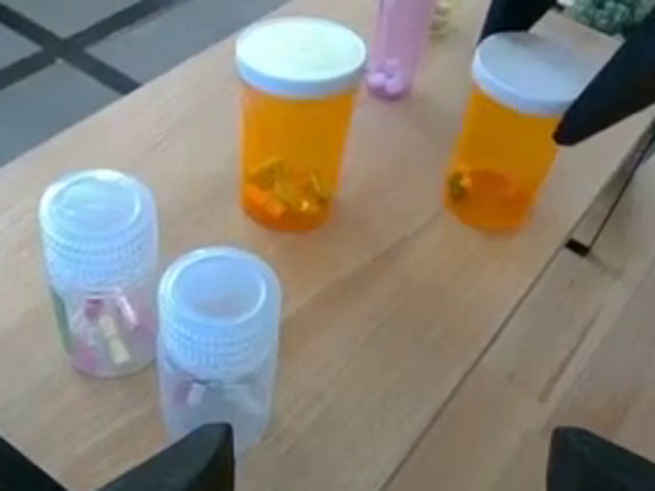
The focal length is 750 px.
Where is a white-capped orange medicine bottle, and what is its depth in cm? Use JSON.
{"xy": [508, 130], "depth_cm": 27.9}
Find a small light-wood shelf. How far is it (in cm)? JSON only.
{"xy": [357, 350], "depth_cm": 26.9}
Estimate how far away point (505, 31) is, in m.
0.29
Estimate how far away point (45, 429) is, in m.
0.23
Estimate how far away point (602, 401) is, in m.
0.46
